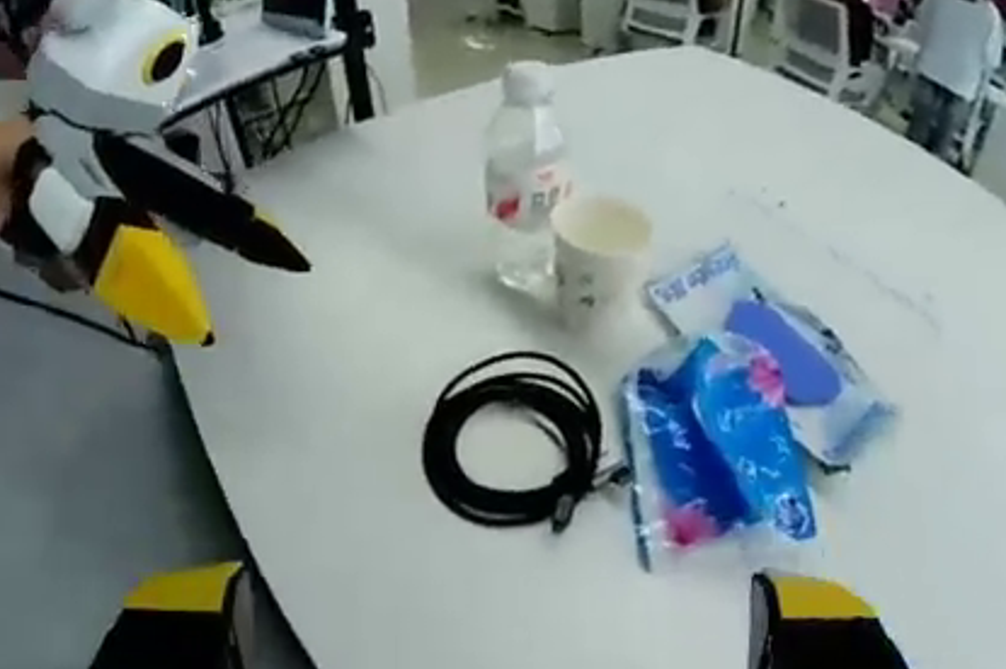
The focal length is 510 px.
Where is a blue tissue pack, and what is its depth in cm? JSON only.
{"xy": [711, 294], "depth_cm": 38.7}
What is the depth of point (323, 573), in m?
0.259
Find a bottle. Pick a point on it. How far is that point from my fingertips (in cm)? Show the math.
Where the fingertips would meet: pixel (540, 561), depth ≈ 12.8 cm
Bottle: pixel (524, 168), depth ≈ 32.7 cm
Ahead = object depth − fingertip depth = 32.7 − 12.8 = 19.9 cm
Right of the fingertips ≈ 0.6 cm
Down from the fingertips ≈ -17.8 cm
Total distance = √(ahead² + right² + down²) = √(19.9² + 0.6² + (-17.8)²) = 26.7 cm
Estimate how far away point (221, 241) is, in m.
0.243
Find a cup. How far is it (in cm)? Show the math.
Location: (599, 233)
Opposite edges: (556, 262), (646, 262)
Size in the image = 646 − 556 = 90 px
Actual size ≈ 5.9 cm
Distance = focal length × actual size / size in the image = 510 × 5.9 / 90 = 33.4 cm
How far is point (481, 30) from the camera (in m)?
3.842
